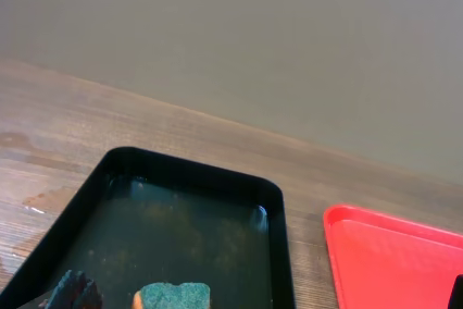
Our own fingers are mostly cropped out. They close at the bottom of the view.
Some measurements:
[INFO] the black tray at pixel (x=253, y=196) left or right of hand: left
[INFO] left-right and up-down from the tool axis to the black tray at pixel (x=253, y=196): 2 cm to the left and 13 cm down
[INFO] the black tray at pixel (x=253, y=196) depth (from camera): 40 cm
